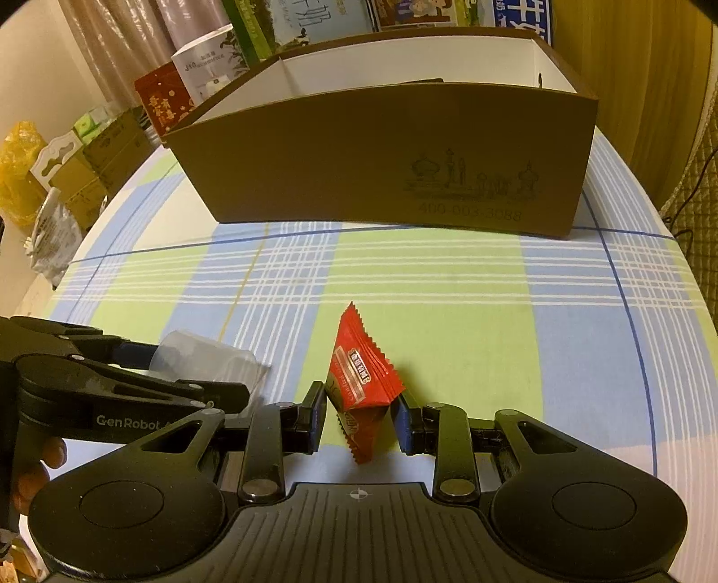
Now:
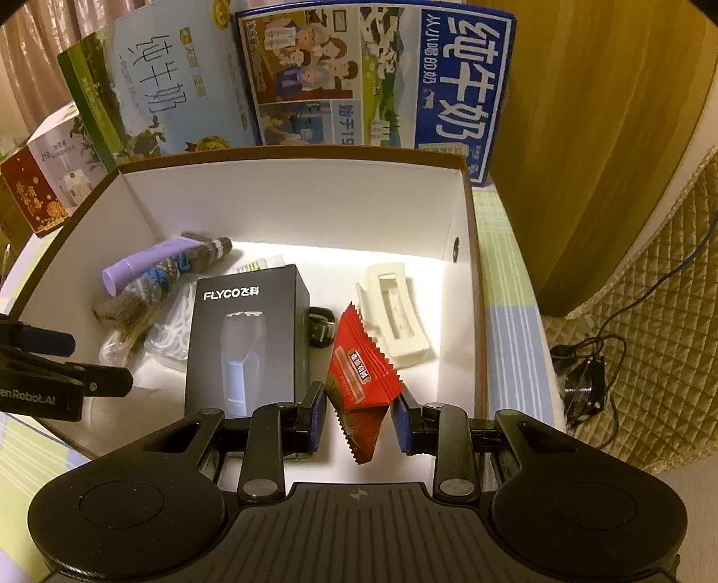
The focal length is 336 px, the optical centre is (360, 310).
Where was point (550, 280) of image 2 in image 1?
hidden
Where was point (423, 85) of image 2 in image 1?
[497, 11]
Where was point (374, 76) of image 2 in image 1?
[463, 5]
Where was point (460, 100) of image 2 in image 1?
[523, 19]
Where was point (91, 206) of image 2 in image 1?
[261, 71]
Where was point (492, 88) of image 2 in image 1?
[543, 10]
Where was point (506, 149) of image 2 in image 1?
hidden
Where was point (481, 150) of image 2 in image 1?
hidden
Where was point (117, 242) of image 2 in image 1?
hidden
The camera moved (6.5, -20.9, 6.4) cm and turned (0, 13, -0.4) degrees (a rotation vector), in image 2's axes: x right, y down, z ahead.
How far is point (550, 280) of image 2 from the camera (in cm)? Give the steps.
Match in image 1: hidden, so can't triangulate
Depth by eye ≈ 70.6 cm
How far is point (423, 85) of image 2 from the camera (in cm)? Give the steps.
Match in image 1: (497, 11)
Lens distortion: too large to triangulate
Depth by eye ≈ 28.7 cm
